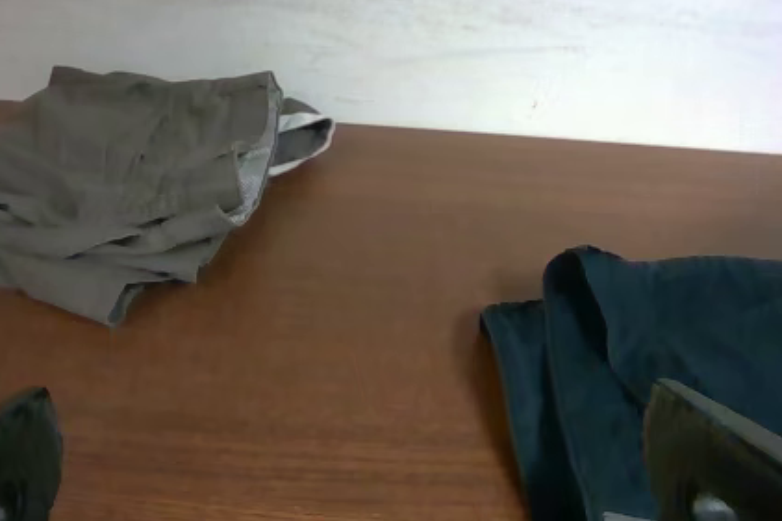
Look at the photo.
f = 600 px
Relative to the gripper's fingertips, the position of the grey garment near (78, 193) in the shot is higher.
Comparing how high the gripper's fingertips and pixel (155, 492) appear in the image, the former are higher.
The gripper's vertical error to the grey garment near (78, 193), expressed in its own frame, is 4.1 inches down.
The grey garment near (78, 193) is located 14.7 inches from the end effector's fingertips.
